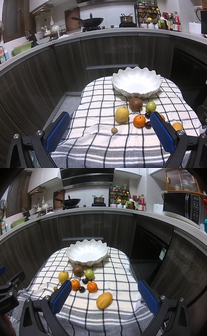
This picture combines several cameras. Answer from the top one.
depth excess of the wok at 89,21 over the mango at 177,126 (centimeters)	71.8
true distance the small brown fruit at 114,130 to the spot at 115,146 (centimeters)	5.9
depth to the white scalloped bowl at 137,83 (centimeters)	57.8
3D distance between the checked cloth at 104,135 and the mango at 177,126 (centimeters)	26.8
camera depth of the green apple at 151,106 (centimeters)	35.7
